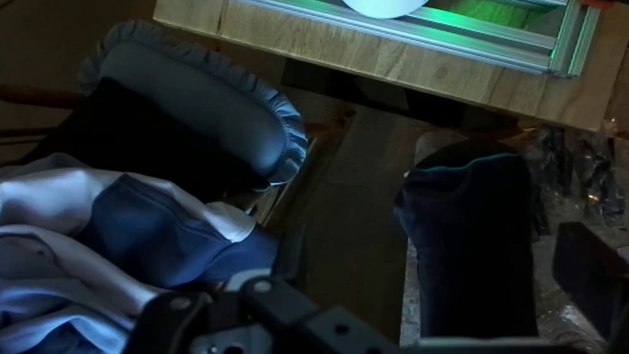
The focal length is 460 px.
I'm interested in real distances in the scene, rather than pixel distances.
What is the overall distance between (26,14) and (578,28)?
1.814m

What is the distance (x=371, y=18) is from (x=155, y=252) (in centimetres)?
44.1

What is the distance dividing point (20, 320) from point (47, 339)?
0.133 feet

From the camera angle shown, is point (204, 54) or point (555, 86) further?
point (204, 54)

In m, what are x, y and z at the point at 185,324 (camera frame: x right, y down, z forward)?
(-0.027, 0.032, 0.101)

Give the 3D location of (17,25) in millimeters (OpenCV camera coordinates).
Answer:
(-1046, -536, 1722)

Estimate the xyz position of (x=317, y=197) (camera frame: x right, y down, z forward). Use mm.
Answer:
(13, 67, 1525)

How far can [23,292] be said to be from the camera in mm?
609

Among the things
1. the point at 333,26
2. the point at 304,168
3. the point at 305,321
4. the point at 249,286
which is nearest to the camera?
the point at 305,321

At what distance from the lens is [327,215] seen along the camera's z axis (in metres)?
1.520

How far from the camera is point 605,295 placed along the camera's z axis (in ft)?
0.410

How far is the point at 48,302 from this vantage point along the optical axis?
24.42 inches

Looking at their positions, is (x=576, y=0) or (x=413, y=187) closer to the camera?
(x=576, y=0)

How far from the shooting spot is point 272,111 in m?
0.947

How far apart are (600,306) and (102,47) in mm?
1086

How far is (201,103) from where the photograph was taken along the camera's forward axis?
3.177 ft

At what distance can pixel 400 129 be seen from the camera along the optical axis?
1.440 meters

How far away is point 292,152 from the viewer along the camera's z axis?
97.0 centimetres

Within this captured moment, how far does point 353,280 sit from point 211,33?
1.032 meters

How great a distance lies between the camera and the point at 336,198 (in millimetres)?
1508

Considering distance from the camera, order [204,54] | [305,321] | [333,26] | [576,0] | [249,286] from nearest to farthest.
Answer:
1. [305,321]
2. [249,286]
3. [576,0]
4. [333,26]
5. [204,54]

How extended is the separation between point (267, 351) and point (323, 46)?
1.837 ft
